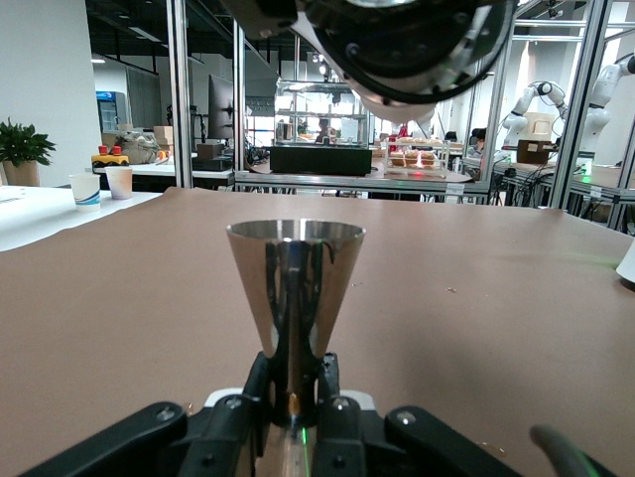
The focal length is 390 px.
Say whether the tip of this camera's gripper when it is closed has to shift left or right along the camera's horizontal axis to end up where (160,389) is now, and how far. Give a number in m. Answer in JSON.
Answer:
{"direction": "left", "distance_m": 0.115}

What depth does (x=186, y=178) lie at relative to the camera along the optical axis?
3.929 ft

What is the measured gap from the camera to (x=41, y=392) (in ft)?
0.952

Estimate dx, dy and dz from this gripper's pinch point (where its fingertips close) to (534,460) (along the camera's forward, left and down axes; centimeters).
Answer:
(8.4, -15.0, 7.9)

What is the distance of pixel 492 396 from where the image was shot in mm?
310

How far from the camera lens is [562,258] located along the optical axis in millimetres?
678

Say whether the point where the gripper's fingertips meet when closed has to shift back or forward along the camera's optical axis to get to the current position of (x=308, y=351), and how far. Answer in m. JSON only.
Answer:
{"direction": "back", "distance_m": 0.046}

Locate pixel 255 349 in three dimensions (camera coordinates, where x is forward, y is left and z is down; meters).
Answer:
(0.361, 0.061, 0.100)

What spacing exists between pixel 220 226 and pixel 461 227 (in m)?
0.542

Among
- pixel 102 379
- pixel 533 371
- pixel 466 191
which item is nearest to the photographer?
pixel 102 379

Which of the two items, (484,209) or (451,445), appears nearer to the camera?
(451,445)

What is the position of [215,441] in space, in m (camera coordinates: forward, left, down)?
(0.093, 0.026, 0.049)

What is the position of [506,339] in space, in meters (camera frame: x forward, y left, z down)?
(0.398, -0.193, 0.100)

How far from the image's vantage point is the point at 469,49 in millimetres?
227

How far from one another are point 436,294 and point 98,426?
15.58 inches

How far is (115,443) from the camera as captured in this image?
9.8cm

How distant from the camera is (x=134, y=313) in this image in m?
0.418

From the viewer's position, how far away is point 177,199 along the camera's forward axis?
1063 millimetres

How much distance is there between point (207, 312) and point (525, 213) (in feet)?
3.203

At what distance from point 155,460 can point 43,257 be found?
0.597m

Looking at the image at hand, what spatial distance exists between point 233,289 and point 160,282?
0.100m

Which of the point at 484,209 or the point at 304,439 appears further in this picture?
the point at 484,209

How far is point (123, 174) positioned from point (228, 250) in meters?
0.648

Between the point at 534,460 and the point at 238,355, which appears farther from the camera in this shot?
the point at 238,355

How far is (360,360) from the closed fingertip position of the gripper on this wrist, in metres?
0.199

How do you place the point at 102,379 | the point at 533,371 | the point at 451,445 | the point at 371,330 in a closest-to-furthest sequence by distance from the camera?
the point at 451,445, the point at 102,379, the point at 533,371, the point at 371,330

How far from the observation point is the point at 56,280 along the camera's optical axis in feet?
1.618
